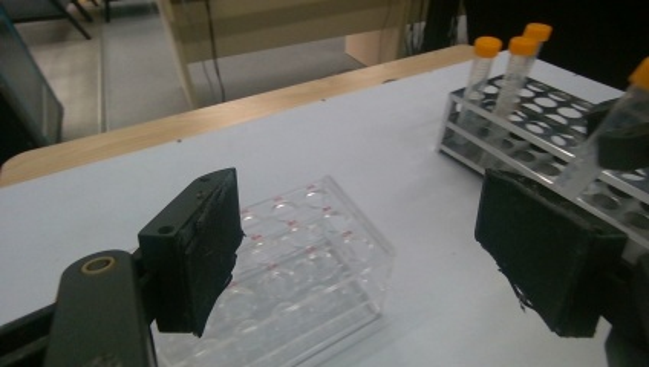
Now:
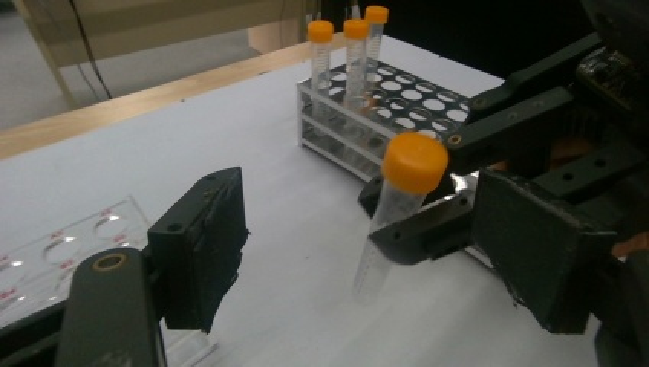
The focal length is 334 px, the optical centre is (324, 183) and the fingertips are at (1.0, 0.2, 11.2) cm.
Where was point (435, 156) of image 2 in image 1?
out of view
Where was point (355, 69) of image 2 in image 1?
[513, 84]
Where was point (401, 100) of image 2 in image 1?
[558, 116]
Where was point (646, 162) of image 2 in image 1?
out of view
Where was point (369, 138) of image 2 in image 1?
[517, 150]
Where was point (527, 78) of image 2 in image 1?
out of view
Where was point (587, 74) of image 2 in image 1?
out of view
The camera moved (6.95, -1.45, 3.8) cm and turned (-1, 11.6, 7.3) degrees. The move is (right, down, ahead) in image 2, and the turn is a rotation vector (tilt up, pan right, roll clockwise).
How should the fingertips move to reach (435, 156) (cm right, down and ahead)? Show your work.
Match in image 1: out of view, so can't triangulate
Depth ≈ 11.1 cm
Right of the camera = (x - centre x) × depth / focal length = (435 - 324) × 11.1 / 334 = 3.7 cm
Down from the camera = (y - centre y) × depth / focal length = (156 - 183) × 11.1 / 334 = -0.9 cm
From the fingertips = (right, down, depth) - fingertips = (3.7, -0.9, 11.1) - (1.0, 0.2, 11.2) = (2.7, -1.1, -0.1) cm
Between the fingers? maybe
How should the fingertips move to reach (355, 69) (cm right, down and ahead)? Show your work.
Match in image 1: (513, 84)
Lens distortion: small
Corrected for the turn = (513, 84) rotated by (1, -11.6, -7.3) degrees = (420, 69)
Disparity in x = 420 - 355 = 65 px
Pixels from centre = 420 - 324 = 96 px
Depth = (focal length × move right - pixels from centre × move ahead) / disparity = (334 × 6.95 - 96 × 3.8) / 65 = (2321.3 - 364.8) / 65 = 1956.5 / 65 = 30.1 cm
Right of the camera = (x - centre x) × depth / focal length = (355 - 324) × 30.1 / 334 = 2.8 cm
Down from the camera = (y - centre y) × depth / focal length = (69 - 183) × 30.1 / 334 = -10.3 cm
From the fingertips = (right, down, depth) - fingertips = (2.8, -10.3, 30.1) - (1.0, 0.2, 11.2) = (1.8, -10.5, 18.9) cm
Between the fingers? no
